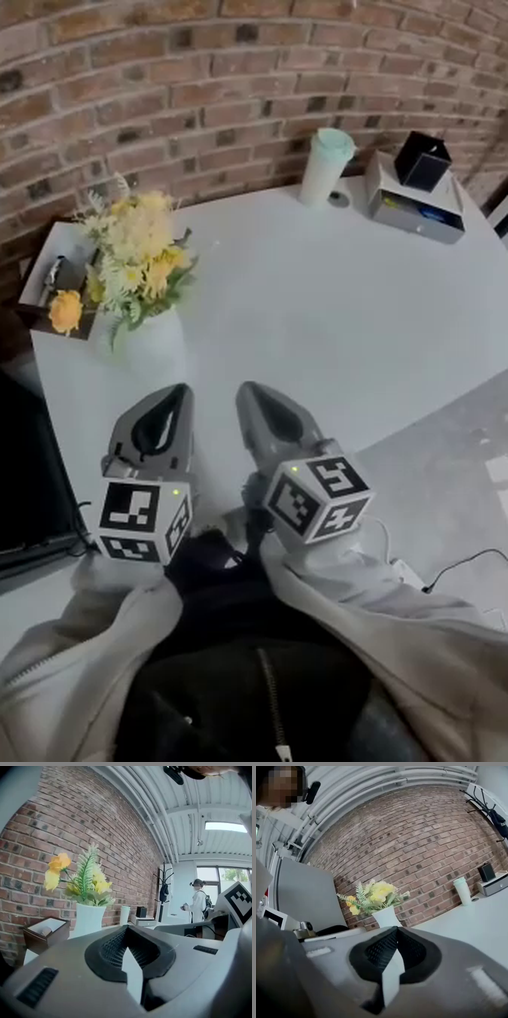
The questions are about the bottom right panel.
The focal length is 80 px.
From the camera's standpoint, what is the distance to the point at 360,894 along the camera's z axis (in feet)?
0.849

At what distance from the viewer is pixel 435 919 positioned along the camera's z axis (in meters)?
0.449

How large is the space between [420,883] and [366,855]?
0.555 m

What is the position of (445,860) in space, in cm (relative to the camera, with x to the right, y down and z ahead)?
(50.1, -26.1, 44.7)

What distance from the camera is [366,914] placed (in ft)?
2.224

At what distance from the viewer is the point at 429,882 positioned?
0.496 meters

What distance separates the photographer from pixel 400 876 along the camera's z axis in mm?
574

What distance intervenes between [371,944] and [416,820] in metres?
0.949

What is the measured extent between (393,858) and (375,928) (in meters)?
0.623

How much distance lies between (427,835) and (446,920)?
0.700 metres

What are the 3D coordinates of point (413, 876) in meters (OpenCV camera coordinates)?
(0.244, -0.116, 0.539)

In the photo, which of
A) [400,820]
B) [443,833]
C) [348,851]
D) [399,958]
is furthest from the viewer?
[348,851]

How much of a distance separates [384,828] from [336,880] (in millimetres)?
755

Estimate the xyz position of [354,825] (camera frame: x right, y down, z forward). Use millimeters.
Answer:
(-379, -831, 776)

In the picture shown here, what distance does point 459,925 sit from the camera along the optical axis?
0.240m

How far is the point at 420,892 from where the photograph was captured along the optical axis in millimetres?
522

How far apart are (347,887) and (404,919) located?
0.616 m

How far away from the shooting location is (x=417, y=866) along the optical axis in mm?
530

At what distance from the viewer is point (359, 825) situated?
2.471 ft

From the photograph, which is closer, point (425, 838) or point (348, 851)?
point (425, 838)

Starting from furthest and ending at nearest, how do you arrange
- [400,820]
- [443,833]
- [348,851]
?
1. [348,851]
2. [400,820]
3. [443,833]

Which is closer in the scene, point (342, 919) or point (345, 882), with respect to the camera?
point (342, 919)
